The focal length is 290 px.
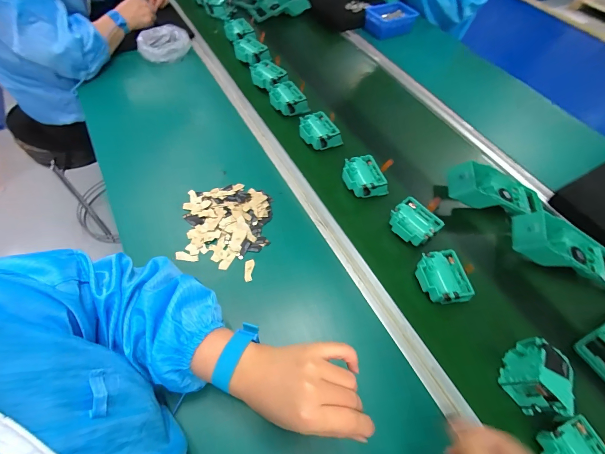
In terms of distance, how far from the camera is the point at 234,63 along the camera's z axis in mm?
788

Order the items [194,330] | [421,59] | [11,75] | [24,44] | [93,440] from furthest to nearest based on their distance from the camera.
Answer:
[421,59] → [11,75] → [24,44] → [194,330] → [93,440]

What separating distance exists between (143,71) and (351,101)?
550 millimetres

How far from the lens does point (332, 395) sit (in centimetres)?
26.7

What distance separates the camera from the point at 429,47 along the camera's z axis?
1.090m

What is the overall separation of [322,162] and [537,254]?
407 millimetres

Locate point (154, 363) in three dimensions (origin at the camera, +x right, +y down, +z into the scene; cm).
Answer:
(-15.2, 14.0, 29.2)

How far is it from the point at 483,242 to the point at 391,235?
16.9 centimetres

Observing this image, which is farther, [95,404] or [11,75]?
[11,75]

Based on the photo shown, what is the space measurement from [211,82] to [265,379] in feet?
2.350

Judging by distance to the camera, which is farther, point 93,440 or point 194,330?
point 194,330

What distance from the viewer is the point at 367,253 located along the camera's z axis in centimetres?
53.9

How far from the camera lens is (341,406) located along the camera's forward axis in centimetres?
26.3

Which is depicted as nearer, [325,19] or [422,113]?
[422,113]

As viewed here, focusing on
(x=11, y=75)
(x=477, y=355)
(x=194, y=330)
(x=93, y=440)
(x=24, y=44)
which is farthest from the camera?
(x=11, y=75)

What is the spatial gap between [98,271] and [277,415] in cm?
27.8

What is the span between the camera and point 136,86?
76.3 centimetres

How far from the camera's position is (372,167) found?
1.848 ft

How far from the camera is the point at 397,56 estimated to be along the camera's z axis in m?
1.140

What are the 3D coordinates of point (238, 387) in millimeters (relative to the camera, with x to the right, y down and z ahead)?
(-65, 163, 291)

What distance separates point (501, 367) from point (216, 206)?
0.499m

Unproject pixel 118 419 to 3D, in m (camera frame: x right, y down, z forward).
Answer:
(-0.164, 0.172, 0.253)

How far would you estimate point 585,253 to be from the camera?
1.697ft
